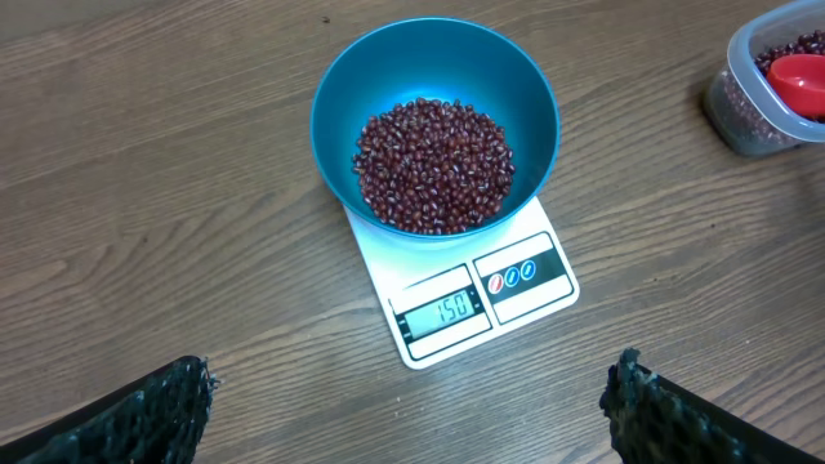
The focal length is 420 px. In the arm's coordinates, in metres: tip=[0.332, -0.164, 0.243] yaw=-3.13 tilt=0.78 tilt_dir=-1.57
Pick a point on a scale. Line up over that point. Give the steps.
Scale: pixel (468, 288)
Where the gripper would land: (408, 375)
Gap right in the image ≈ 0.047 m
Gap up in the image ≈ 0.065 m
Image right, in the arm's axes = (cos(yaw), sin(yaw)) = (cos(-3.13), sin(-3.13)) = (-1.000, -0.012)
Image up, in the arm's axes = (-sin(yaw), cos(yaw)) = (0.012, -1.000)
Move = gap right × image right + gap up × image up = 0.047 × (-1.000, -0.012) + 0.065 × (0.012, -1.000) = (-0.046, -0.066) m
Goal = tip + move = (0.332, -0.164) + (-0.046, -0.066) = (0.286, -0.230) m
Length of the move = √((-0.046)² + (-0.066)²) = 0.080 m
Lined up before the move (within 0.02 m)? 0.080 ≥ 0.02, so no
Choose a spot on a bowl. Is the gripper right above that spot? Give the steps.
Bowl: pixel (442, 58)
Where the gripper would land: (408, 375)
Gap right in the image ≈ 0.023 m
Gap up in the image ≈ 0.237 m
Image right, in the arm's axes = (cos(yaw), sin(yaw)) = (cos(-3.13), sin(-3.13)) = (-1.000, -0.012)
Image up, in the arm's axes = (-sin(yaw), cos(yaw)) = (0.012, -1.000)
Move = gap right × image right + gap up × image up = 0.023 × (-1.000, -0.012) + 0.237 × (0.012, -1.000) = (-0.020, -0.237) m
Goal = tip + move = (0.332, -0.164) + (-0.020, -0.237) = (0.312, -0.401) m
Length of the move = √((-0.020)² + (-0.237)²) = 0.238 m
Lined up (within 0.02 m)? 0.238 ≥ 0.02, so no
